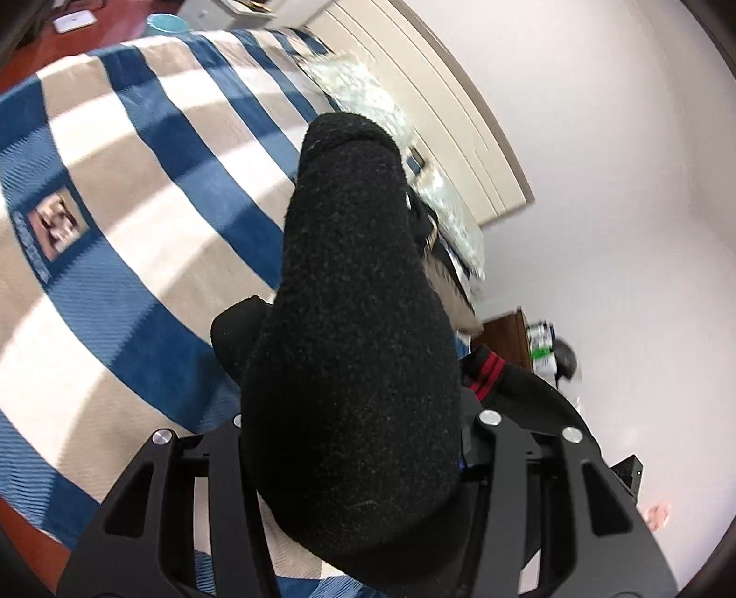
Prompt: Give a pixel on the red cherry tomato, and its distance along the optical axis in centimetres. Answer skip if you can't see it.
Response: skip

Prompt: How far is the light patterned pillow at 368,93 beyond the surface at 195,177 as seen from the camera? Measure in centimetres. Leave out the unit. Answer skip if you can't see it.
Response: 69.4

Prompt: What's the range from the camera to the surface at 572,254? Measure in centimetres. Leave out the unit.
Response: 173.6

